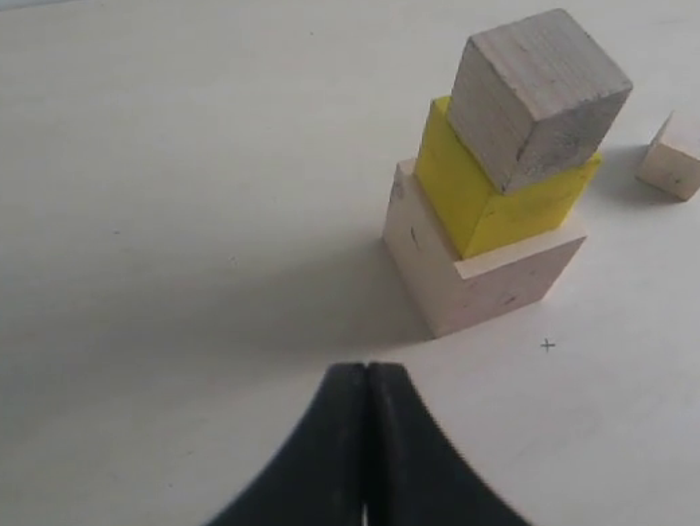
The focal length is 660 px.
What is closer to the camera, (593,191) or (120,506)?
(120,506)

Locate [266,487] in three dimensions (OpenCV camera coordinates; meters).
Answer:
(-0.010, 0.026, 0.078)

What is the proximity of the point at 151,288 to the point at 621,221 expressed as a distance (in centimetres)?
31.7

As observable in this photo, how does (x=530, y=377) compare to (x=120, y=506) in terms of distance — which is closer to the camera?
(x=120, y=506)

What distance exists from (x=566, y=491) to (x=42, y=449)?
27.8 centimetres

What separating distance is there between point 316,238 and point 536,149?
0.20m

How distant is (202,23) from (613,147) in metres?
0.34

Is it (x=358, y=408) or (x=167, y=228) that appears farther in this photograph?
(x=167, y=228)

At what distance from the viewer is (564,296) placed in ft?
1.39

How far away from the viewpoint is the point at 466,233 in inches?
12.74

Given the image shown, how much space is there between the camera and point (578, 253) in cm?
44.2

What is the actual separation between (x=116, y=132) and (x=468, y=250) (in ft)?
0.90

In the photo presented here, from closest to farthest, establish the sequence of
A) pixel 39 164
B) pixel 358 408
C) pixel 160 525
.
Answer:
pixel 358 408 < pixel 160 525 < pixel 39 164

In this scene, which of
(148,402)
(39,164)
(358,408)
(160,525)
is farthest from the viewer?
(39,164)

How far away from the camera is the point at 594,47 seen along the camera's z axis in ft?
0.88

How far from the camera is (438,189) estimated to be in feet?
1.11

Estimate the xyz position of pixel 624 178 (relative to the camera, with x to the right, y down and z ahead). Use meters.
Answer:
(0.200, -0.062, 0.478)

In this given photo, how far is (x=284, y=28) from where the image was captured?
533 mm

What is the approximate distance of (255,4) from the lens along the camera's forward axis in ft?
1.79

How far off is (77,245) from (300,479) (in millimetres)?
379

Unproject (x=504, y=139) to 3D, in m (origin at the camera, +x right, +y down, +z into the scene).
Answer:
(0.064, -0.051, 0.270)

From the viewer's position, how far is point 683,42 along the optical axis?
0.56m

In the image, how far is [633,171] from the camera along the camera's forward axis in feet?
1.58
